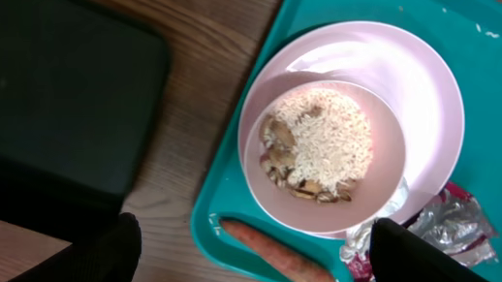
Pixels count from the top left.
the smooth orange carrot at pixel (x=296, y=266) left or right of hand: right
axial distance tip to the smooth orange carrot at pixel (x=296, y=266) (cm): 12.6
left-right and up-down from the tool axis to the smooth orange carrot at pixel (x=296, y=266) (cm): right 3.6, then down 17.4
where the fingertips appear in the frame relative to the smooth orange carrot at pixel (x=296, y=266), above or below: above
